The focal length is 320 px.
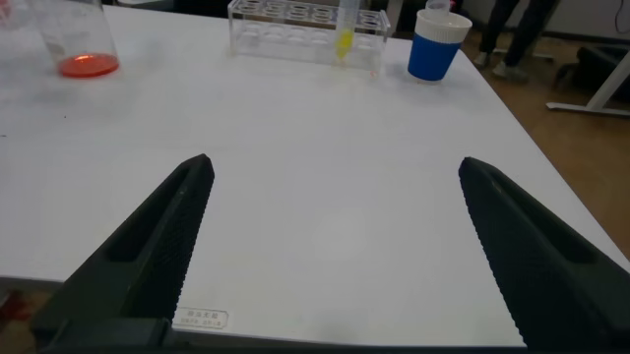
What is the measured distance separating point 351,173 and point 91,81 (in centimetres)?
36.0

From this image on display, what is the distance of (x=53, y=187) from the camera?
0.28 metres

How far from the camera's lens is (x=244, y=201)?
0.942 feet

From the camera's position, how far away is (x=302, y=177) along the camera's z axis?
0.32 metres

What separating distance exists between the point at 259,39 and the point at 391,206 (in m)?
0.37

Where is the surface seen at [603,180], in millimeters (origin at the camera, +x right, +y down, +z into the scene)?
(1456, 0, 1580)

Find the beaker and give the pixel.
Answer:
(80,39)

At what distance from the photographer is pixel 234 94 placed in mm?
421

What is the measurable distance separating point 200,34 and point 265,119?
284mm

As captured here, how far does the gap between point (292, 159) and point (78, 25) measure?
308 millimetres

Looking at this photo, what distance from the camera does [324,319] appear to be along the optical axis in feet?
0.71

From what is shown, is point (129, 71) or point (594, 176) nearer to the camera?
point (129, 71)

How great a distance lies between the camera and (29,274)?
0.22m

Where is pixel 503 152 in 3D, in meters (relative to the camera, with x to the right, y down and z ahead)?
(0.229, -0.033, 0.381)

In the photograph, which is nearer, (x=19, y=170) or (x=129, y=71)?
(x=19, y=170)

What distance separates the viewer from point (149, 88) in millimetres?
412

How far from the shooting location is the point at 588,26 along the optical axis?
3.17m

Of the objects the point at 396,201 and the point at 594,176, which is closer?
the point at 396,201
